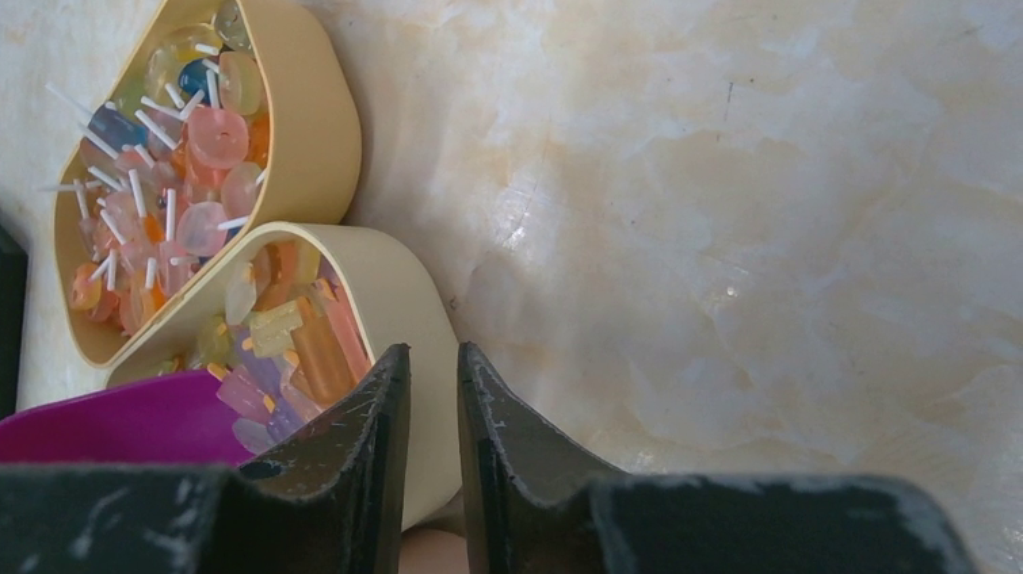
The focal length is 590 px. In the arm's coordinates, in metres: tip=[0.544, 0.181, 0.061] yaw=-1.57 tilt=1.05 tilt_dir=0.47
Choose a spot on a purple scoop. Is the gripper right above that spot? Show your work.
Purple scoop: pixel (159, 420)
Where the gripper would land: (509, 344)
Gap right in the picture ≈ -0.127 m
Gap up in the picture ≈ -0.034 m
Picture right, in the arm's axes = (cos(yaw), sin(yaw)) = (cos(-1.57), sin(-1.57)) = (0.001, -1.000)
Picture up, in the arm's axes = (-sin(yaw), cos(yaw)) = (1.000, 0.001)
Move = gap right · picture right + gap up · picture up = -0.127 · (0.001, -1.000) + (-0.034) · (1.000, 0.001) = (-0.034, 0.127) m
Target = tip + move = (0.544, 0.181) + (-0.034, 0.127) = (0.510, 0.308) m
Distance to move = √((-0.034)² + 0.127²) = 0.131 m
Lined up (within 0.02 m)? 0.131 ≥ 0.02, so no
